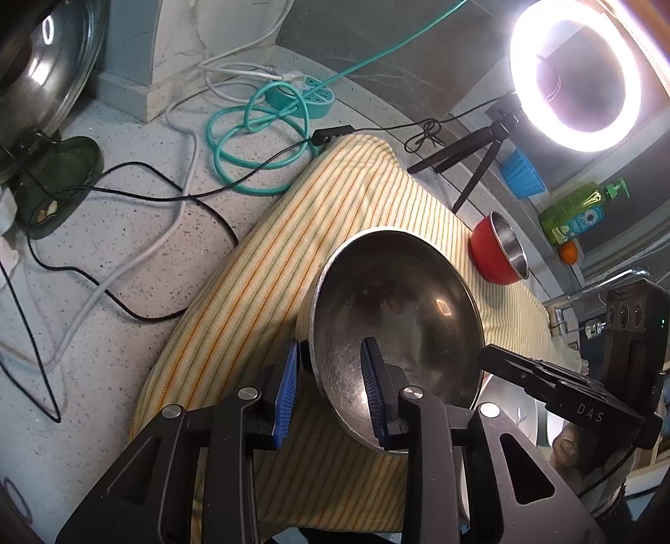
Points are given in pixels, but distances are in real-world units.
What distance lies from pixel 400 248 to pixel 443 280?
46 millimetres

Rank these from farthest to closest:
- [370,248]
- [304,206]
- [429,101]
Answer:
[429,101]
[304,206]
[370,248]

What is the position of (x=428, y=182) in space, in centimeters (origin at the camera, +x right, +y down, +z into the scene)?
(17.5, -17.3, 41.7)

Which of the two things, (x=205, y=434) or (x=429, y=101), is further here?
(x=429, y=101)

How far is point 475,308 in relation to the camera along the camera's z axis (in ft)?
0.586

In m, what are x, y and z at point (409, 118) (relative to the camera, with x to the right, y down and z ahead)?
(0.147, -0.299, 0.399)

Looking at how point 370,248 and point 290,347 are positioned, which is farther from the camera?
point 370,248

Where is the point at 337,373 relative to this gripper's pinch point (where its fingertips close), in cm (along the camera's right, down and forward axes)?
(0.4, 2.3, 1.9)

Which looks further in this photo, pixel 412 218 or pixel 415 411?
pixel 412 218

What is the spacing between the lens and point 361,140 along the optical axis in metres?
0.317

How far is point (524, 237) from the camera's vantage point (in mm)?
471

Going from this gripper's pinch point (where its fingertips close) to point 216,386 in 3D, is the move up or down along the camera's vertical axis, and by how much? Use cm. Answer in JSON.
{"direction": "down", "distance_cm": 3.7}

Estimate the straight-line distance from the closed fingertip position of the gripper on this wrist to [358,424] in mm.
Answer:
51

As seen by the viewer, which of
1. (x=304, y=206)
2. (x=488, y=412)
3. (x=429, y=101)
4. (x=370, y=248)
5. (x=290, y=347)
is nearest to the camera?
(x=488, y=412)

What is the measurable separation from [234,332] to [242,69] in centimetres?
39.7

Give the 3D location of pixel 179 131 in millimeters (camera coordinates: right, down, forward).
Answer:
(-182, -178, 236)

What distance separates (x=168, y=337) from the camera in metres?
0.168

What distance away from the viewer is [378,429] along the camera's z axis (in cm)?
7.2

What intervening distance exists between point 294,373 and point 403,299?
11.5 centimetres

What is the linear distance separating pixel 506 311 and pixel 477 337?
22.2 centimetres

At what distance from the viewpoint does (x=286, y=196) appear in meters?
0.224

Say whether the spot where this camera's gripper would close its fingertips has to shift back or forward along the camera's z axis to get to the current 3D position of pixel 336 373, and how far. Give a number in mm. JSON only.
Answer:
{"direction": "forward", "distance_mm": 19}

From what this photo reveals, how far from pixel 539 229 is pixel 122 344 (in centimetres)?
74.1

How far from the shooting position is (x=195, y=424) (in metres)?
0.066

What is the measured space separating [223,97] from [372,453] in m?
0.410

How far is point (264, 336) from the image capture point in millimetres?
176

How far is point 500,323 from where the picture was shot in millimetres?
305
